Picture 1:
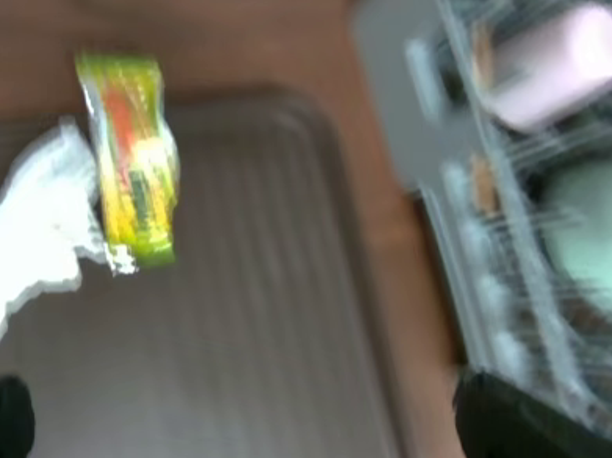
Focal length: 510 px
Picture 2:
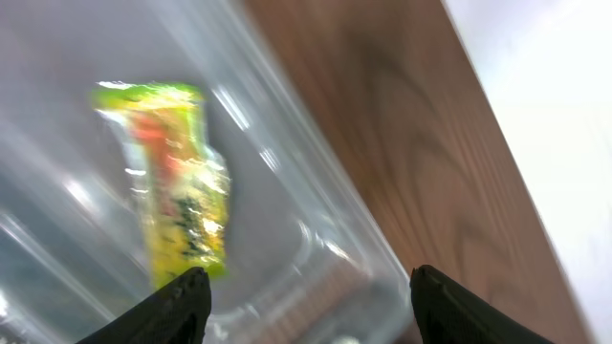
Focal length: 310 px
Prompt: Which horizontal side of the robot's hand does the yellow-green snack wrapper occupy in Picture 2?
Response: left

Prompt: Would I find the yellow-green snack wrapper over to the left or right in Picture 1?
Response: left

